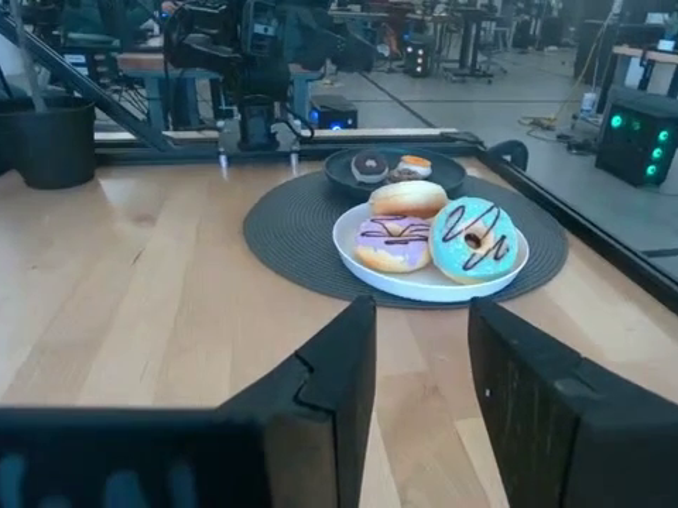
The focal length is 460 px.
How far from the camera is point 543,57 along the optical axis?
14.960 ft

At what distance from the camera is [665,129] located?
304.3 centimetres

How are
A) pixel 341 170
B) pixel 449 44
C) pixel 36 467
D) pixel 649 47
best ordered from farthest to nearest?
pixel 449 44 → pixel 649 47 → pixel 341 170 → pixel 36 467

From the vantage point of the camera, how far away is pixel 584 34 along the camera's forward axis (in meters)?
4.352

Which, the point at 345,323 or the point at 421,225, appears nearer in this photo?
the point at 345,323

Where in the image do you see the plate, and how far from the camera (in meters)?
(428, 268), 0.428 meters

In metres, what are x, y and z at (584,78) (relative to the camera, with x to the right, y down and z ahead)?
(2.497, -1.795, 4.444)

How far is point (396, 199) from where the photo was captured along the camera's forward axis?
1.539 feet

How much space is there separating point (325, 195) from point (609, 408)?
551 millimetres

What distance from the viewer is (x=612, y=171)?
3.432 m

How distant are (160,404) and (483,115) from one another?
442.8 centimetres

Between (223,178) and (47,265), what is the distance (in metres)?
0.262

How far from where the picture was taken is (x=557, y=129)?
4.251 m

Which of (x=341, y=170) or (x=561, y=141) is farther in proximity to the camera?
(x=561, y=141)

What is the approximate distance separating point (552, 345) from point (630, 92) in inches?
170.61

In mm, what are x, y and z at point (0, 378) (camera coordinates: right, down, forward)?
(-225, 84, 326)

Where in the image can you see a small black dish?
(391, 172)

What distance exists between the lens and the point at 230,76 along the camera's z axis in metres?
0.663

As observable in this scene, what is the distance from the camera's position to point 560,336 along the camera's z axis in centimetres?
35.5
